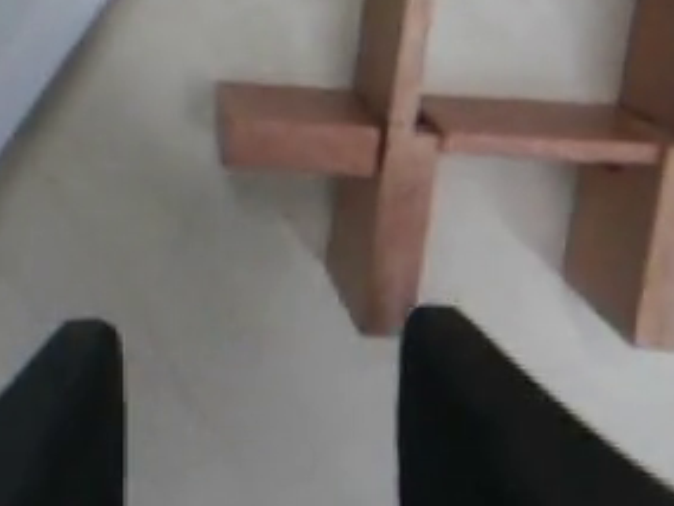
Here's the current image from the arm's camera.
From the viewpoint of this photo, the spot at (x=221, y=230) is 157 mm away.
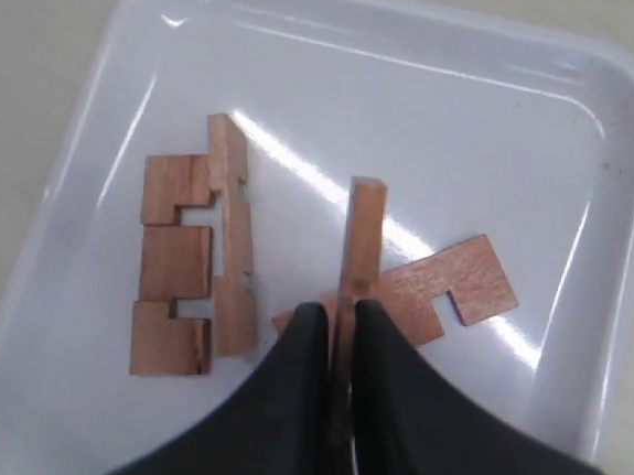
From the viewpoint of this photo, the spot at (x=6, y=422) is 186 mm away.
